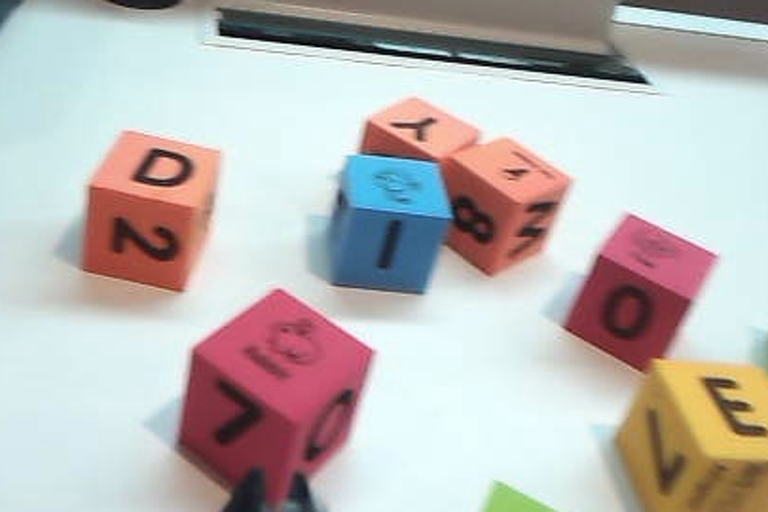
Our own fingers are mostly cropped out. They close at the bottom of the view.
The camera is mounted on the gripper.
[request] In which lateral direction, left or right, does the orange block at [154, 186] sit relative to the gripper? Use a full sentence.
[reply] The lateral correction needed for the orange block at [154, 186] is to the left.
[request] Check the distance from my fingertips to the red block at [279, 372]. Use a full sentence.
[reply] From the fingertips, the distance to the red block at [279, 372] comes to 8.7 inches.
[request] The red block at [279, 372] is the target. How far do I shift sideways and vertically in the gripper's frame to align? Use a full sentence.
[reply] The sideways and vertical offset from the gripper's axis to the red block at [279, 372] is 0.8 inches to the left and 5.4 inches down.
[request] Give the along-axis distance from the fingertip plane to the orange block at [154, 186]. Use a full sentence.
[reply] Looking down the gripper's axis, the fingertips are behind the orange block at [154, 186] by 10.6 inches.
